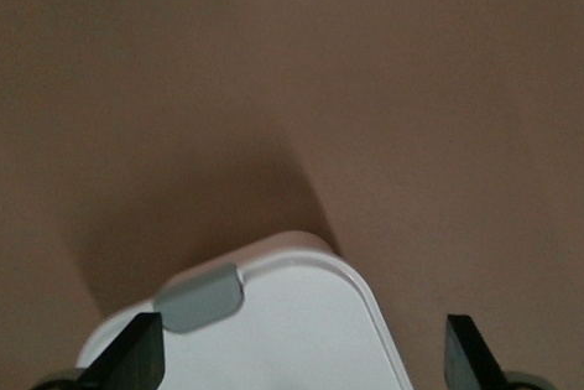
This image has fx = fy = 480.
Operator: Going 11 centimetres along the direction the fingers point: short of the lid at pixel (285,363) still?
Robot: Yes
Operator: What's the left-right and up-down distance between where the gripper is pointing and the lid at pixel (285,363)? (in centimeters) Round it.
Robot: Adjust 3 centimetres to the left and 11 centimetres down.
